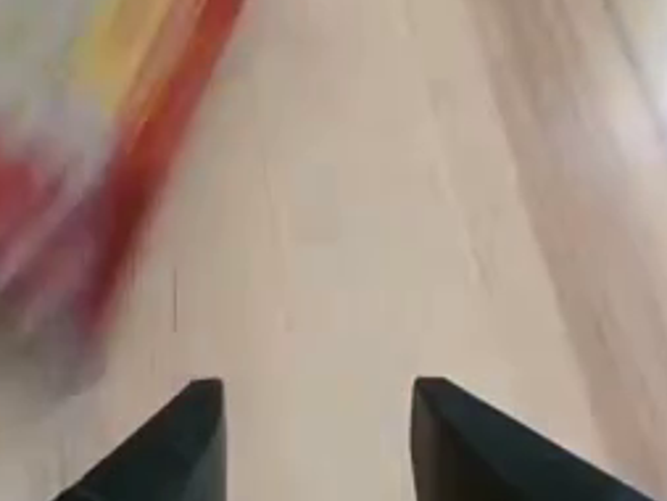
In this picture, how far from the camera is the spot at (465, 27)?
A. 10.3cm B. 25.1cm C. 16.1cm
B
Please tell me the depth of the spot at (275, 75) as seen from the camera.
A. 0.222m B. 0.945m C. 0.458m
A
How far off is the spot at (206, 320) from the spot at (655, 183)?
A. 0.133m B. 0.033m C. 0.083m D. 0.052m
A
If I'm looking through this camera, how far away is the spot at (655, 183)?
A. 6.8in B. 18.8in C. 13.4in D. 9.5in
D
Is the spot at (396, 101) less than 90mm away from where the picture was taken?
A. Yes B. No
B
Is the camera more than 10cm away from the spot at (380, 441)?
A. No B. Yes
B
